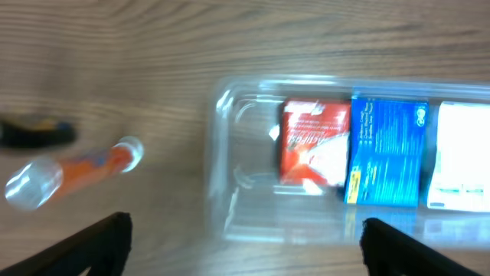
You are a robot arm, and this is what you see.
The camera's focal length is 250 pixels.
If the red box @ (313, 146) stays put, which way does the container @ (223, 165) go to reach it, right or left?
right
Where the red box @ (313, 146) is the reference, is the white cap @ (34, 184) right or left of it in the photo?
left
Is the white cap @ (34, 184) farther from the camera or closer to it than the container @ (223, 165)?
closer
